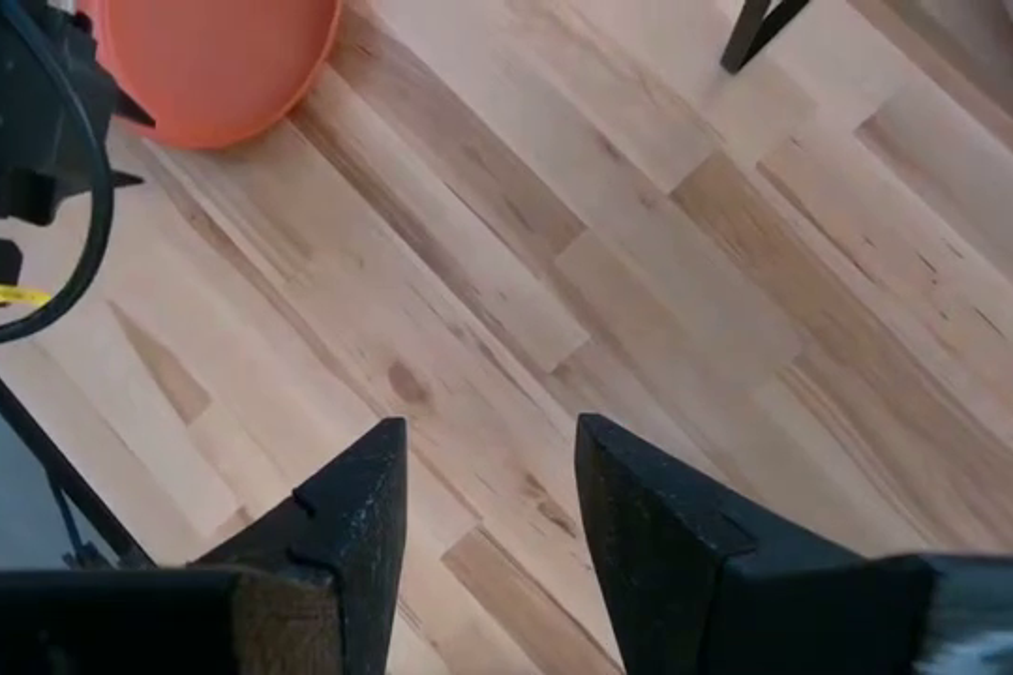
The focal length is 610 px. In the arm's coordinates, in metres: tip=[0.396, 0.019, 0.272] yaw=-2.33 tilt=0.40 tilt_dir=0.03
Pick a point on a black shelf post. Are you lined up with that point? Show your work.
Black shelf post: pixel (764, 29)
Going straight down, the gripper lands at: (585, 334)
Offset right in the picture ~ 0.094 m
Offset up in the picture ~ 0.174 m
Picture right, in the arm's axes = (cos(yaw), sin(yaw)) = (cos(-2.33), sin(-2.33)) = (-0.688, -0.725)
Picture up, in the arm's axes = (-sin(yaw), cos(yaw)) = (0.725, -0.688)
Move = offset right * picture right + offset up * picture up = 0.094 * (-0.688, -0.725) + 0.174 * (0.725, -0.688) = (0.061, -0.188) m
Target = tip + move = (0.396, 0.019) + (0.061, -0.188) = (0.457, -0.169) m
Distance to move = sqrt(0.061**2 + (-0.188)**2) = 0.198 m
Lined up (within 0.02 m)? 0.198 >= 0.02, so no
